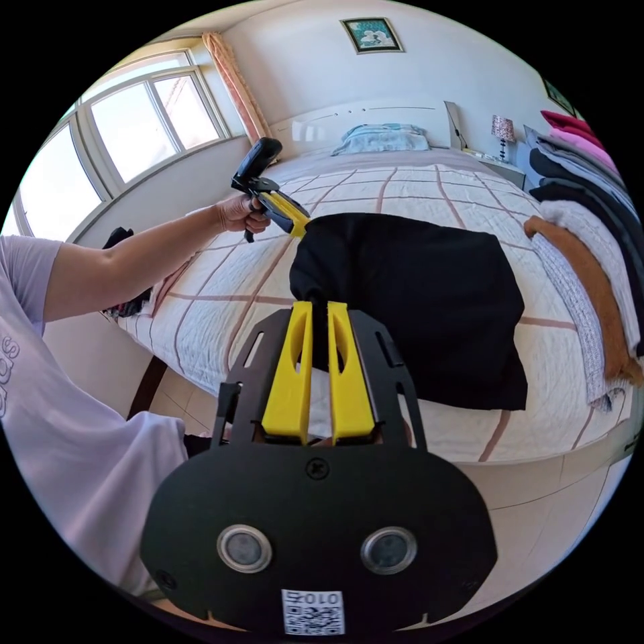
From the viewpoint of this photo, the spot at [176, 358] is 40.4 centimetres away.
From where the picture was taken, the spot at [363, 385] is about 7.4 centimetres away.
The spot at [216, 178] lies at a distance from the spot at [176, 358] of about 193.7 centimetres.
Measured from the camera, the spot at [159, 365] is 131.6 centimetres away.
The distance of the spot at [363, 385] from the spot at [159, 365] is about 196.7 centimetres.
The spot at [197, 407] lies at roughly 104.2 centimetres from the camera.
